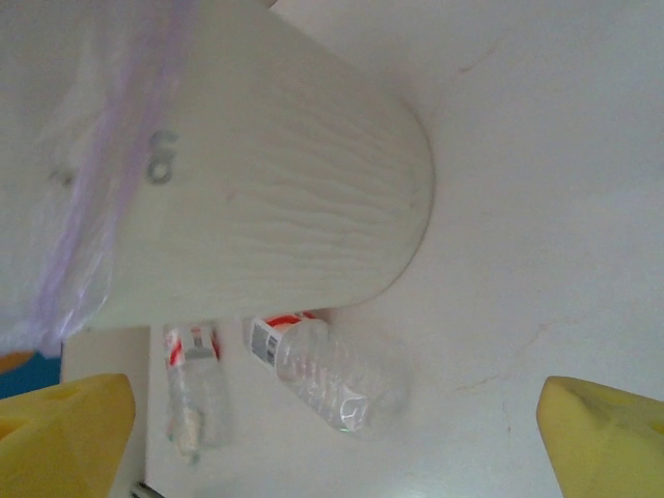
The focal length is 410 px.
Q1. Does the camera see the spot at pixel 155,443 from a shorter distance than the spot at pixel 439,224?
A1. No.

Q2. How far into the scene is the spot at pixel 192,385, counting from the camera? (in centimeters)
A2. 52.7 cm.

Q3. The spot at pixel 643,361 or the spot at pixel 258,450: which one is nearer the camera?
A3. The spot at pixel 643,361.

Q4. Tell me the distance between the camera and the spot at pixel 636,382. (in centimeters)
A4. 23.4 cm.

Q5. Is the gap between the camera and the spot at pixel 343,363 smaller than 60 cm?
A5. Yes.

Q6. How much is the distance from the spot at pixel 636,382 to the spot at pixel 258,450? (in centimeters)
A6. 40.0 cm.

